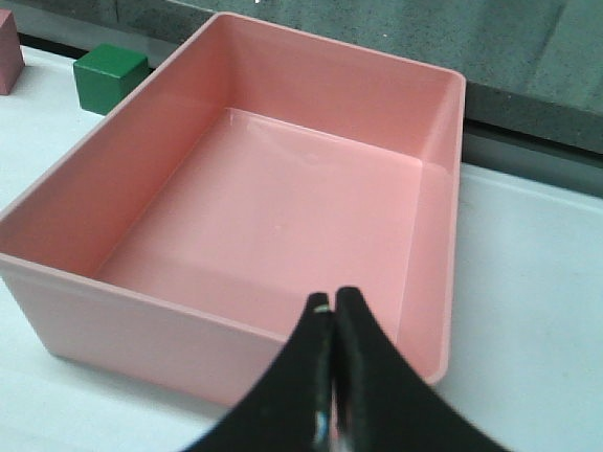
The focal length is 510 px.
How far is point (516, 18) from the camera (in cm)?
63.8
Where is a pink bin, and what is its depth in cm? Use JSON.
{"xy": [277, 168], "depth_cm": 48.9}
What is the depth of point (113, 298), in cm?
25.4
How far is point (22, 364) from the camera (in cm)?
31.5
